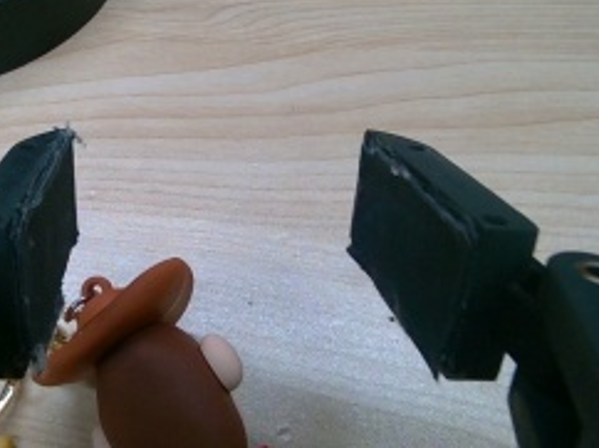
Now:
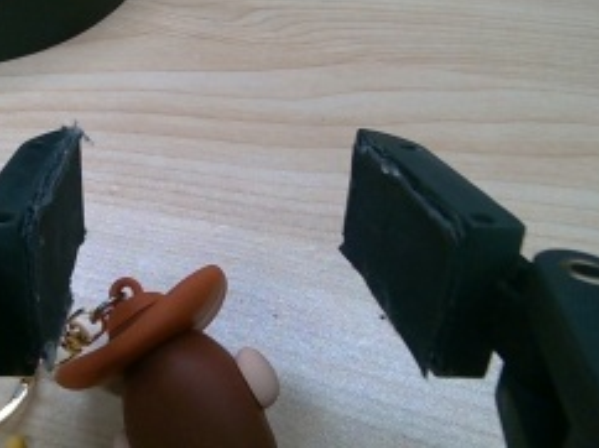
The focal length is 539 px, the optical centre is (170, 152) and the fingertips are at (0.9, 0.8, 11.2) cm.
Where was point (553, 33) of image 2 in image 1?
[521, 3]
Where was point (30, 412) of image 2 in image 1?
[17, 412]
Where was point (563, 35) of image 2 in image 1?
[532, 4]
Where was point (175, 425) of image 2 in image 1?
[143, 412]
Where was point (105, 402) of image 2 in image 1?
[85, 397]
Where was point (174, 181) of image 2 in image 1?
[149, 182]
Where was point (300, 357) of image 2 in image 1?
[275, 341]
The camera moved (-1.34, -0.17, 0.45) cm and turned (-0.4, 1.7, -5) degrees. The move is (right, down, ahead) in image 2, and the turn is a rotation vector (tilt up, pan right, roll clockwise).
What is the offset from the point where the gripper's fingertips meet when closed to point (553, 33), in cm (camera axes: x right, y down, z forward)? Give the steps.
In image 1: (521, 3)
Lens distortion: small
Corrected for the turn = (521, 3) rotated by (0.4, -1.7, 5) degrees = (511, 32)
Parallax in x = 511 − 553 = -42 px
Pixels from centre = 511 − 170 = 341 px
Depth = (focal length × move right − pixels from centre × move ahead) / parallax = (539 × (-1.34) − 341 × 0.45) / (-42) = (-722.26 − 153.45) / (-42) = -875.71 / (-42) = 20.9 cm
Right of the camera ≈ 15.0 cm
Down from the camera ≈ -4.7 cm
Offset = (right, down, depth) − fingertips = (15.0, -4.7, 20.9) − (0.9, 0.8, 11.2) = (14.1, -5.5, 9.7) cm
Is that point where the fingertips would close? no
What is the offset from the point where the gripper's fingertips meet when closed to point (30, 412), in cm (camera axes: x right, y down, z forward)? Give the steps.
In image 1: (17, 412)
Lens distortion: small
Corrected for the turn = (17, 412) rotated by (0.4, -1.7, 5) degrees = (-22, 395)
Parallax in x = -22 − 30 = -52 px
Pixels from centre = -22 − 170 = -192 px
Depth = (focal length × move right − pixels from centre × move ahead) / parallax = (539 × (-1.34) − (-192) × 0.45) / (-52) = (-722.26 − (-86.4)) / (-52) = -635.86 / (-52) = 12.2 cm
Right of the camera = (x − centre x) × depth / focal length = (30 − 170) × 12.2 / 539 = -3.2 cm
Down from the camera = (y − centre y) × depth / focal length = (412 − 152) × 12.2 / 539 = 5.9 cm
Offset = (right, down, depth) − fingertips = (-3.2, 5.9, 12.2) − (0.9, 0.8, 11.2) = (-4.1, 5.1, 1.0) cm
Is that point where the fingertips would close? no
